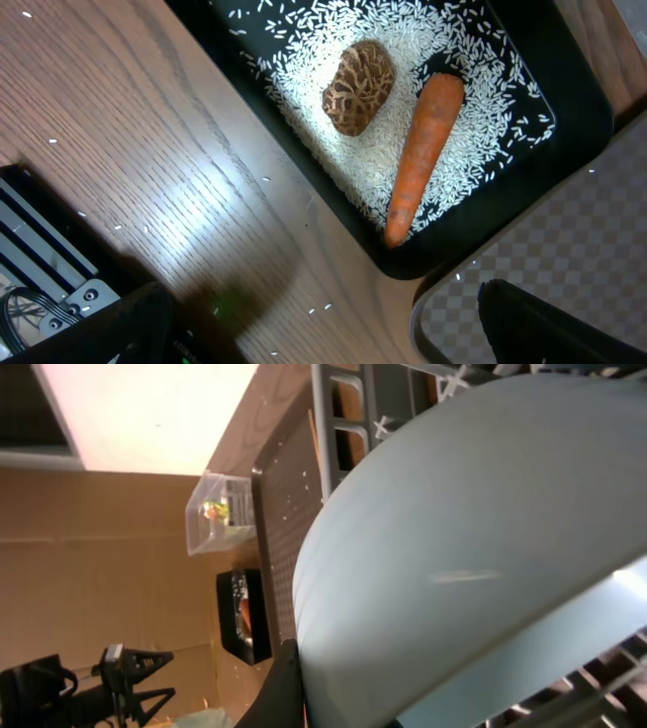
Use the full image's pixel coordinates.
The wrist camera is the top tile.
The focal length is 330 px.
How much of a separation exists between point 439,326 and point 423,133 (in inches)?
7.04

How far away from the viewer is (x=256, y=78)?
0.243m

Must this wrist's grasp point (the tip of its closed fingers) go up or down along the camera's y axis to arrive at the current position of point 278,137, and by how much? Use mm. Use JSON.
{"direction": "up", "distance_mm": 68}

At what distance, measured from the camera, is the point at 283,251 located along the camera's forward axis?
27.6cm

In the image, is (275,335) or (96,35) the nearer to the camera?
(96,35)

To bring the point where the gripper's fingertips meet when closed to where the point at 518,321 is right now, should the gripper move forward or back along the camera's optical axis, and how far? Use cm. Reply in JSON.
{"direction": "back", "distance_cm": 1.7}

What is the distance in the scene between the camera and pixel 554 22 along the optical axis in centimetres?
20.6

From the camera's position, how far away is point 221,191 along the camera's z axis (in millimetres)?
263

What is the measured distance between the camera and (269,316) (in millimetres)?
290

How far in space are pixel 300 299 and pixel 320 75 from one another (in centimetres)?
18.6

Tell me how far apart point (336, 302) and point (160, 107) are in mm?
214

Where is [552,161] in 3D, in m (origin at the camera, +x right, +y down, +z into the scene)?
(0.172, -0.016, 0.248)

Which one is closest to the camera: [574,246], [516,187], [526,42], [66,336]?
[66,336]

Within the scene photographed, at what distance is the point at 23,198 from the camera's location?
24.1cm

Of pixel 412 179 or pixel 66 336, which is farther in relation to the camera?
pixel 412 179

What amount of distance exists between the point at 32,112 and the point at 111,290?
14.8cm

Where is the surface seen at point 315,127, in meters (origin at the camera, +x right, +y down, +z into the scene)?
(-0.008, -0.043, 0.251)

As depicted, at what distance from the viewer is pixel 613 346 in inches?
2.32

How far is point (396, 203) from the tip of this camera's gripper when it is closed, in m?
0.164

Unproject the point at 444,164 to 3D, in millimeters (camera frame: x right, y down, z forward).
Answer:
(93, -15, 258)

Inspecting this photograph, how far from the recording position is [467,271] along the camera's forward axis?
281 millimetres

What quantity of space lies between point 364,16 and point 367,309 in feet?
0.777

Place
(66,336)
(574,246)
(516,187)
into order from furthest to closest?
(574,246)
(516,187)
(66,336)

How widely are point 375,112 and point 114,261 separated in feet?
0.805

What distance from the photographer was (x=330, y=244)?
275 mm

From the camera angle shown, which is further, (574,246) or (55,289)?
(574,246)

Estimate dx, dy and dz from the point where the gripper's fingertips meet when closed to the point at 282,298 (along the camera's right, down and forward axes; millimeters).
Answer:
(-37, 67, 191)
